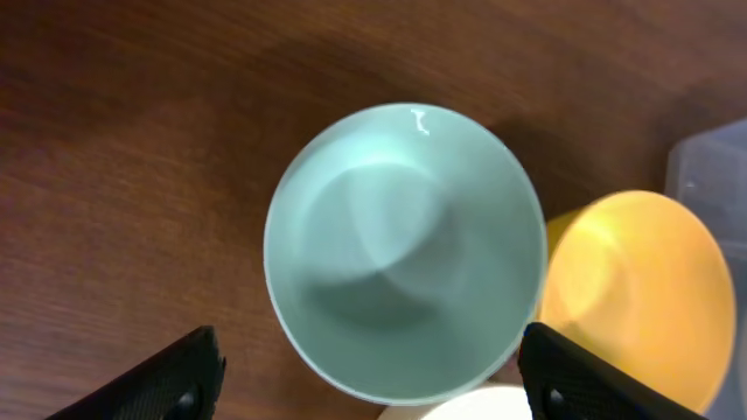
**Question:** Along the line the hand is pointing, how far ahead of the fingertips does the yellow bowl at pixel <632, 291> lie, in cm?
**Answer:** 11.4 cm along the approach axis.

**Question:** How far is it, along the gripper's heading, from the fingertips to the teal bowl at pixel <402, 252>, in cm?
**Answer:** Something like 9.8 cm.

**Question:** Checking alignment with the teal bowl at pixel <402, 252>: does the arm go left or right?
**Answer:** Right, I think.

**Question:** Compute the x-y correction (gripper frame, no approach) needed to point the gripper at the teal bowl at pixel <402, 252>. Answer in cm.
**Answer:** The alignment correction needed for the teal bowl at pixel <402, 252> in the gripper frame is 1.5 cm to the right and 3.5 cm down.

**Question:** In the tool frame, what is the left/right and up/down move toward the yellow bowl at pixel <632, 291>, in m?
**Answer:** The gripper should go 0.158 m to the right and 0.073 m down.

